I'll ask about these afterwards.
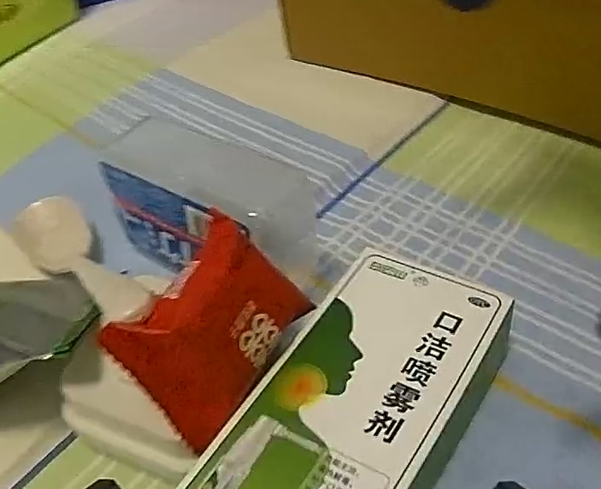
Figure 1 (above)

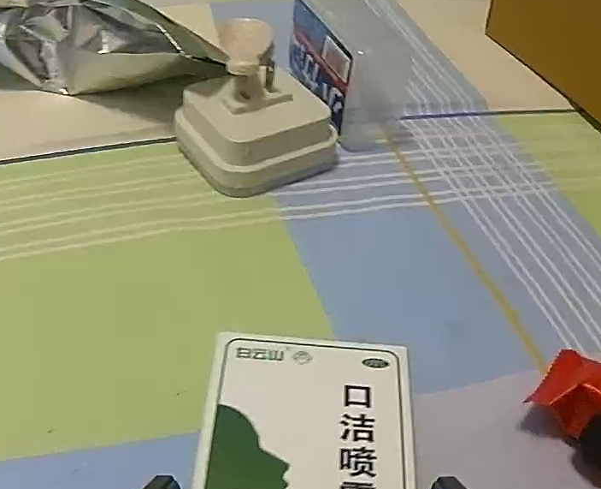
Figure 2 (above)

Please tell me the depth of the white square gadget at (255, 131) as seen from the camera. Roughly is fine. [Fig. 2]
Looks like 28 centimetres.
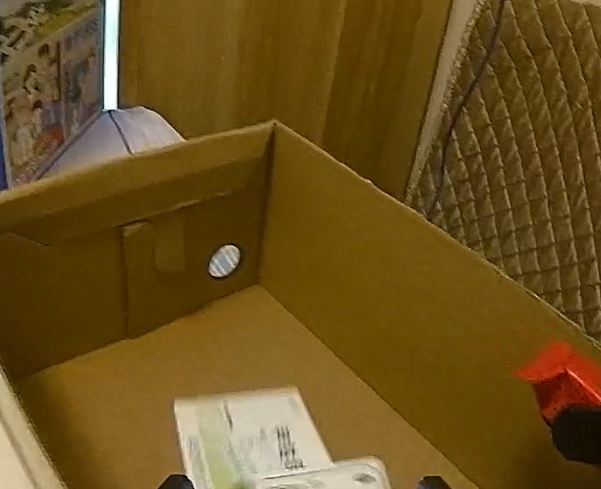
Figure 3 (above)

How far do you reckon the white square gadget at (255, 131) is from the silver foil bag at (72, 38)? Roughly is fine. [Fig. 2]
Roughly 13 centimetres in a straight line.
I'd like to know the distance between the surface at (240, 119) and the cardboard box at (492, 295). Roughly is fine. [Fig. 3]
The distance is about 56 centimetres.
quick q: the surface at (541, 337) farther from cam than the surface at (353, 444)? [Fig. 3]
Nope
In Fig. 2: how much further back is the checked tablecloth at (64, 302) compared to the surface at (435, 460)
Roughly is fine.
Something like 4 centimetres.
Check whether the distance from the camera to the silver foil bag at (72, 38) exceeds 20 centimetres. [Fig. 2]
Yep
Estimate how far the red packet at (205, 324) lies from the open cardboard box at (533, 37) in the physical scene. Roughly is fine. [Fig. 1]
Close to 21 centimetres.
